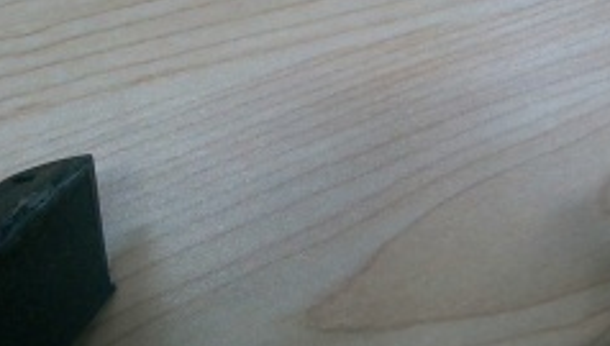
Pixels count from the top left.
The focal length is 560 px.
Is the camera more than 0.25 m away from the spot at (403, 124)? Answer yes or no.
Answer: no
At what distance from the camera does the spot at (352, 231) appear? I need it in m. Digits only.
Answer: 0.101
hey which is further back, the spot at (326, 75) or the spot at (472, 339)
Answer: spot at (326, 75)
